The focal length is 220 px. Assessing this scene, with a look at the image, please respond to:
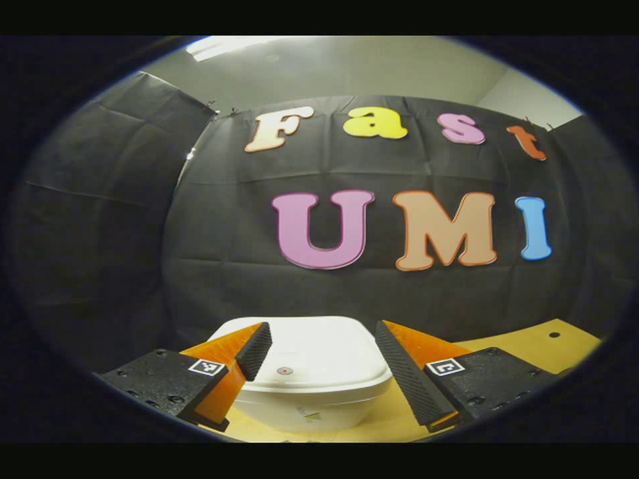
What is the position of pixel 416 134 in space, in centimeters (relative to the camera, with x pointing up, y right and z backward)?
(43.0, 34.1, -60.0)

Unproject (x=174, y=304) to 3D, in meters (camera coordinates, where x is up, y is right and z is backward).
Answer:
(-0.305, -0.611, -0.686)

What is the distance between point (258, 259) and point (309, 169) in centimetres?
37.0

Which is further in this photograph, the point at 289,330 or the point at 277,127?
the point at 277,127

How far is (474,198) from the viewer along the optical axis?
20.59 inches

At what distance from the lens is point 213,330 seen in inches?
26.48

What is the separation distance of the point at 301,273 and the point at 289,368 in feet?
1.491

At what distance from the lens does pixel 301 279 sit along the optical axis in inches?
24.65

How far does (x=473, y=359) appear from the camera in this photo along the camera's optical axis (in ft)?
0.200

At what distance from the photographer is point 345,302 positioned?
0.603 metres

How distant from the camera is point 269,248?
64.9cm

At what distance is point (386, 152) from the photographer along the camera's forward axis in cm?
61.5

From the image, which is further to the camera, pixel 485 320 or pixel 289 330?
pixel 485 320

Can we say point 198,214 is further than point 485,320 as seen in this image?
Yes

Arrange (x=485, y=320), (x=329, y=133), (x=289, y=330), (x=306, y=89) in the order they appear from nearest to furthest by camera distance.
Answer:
1. (x=289, y=330)
2. (x=485, y=320)
3. (x=329, y=133)
4. (x=306, y=89)

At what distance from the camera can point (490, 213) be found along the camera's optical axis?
1.661 feet

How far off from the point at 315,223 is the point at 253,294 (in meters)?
0.336

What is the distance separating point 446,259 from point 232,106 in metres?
1.343

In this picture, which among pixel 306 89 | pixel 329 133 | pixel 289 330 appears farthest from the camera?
pixel 306 89

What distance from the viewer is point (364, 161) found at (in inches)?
24.50

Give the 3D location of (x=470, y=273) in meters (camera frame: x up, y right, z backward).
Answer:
(-0.119, 0.465, -0.518)

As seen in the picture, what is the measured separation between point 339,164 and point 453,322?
0.697 m

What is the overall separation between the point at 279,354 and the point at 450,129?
35.58 inches
